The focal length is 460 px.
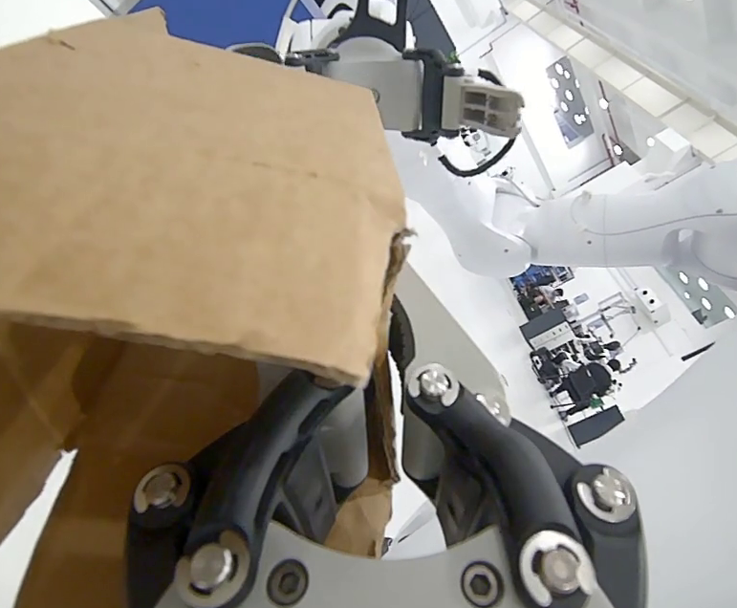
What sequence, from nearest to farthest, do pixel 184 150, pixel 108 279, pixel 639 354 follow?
pixel 108 279 → pixel 184 150 → pixel 639 354

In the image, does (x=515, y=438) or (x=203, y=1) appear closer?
(x=515, y=438)

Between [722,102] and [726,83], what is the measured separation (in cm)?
20.3

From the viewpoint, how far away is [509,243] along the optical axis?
0.504m

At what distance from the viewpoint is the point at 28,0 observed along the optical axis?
0.395 meters

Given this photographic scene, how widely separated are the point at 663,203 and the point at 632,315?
5.347 metres

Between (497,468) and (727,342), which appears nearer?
(497,468)

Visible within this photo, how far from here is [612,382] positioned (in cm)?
471.3

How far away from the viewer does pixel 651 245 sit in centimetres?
49.2

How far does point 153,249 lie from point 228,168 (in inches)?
1.02

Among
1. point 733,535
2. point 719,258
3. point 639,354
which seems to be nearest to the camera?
point 733,535

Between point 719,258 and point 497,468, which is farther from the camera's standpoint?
point 719,258

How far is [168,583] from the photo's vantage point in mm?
66

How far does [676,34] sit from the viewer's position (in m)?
4.772

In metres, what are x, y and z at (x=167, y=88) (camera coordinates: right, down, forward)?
(-0.046, -0.049, 0.101)

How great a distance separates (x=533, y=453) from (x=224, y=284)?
0.185 feet

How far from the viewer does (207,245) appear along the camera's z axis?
2.76 inches

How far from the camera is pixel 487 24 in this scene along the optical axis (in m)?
5.990

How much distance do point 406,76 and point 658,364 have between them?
5.589 metres

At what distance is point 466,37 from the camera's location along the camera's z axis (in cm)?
601.6

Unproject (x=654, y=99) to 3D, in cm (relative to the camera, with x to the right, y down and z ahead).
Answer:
(329.8, -234.2, 491.2)

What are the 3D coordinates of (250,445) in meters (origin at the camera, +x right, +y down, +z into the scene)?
(-0.020, 0.024, 0.079)
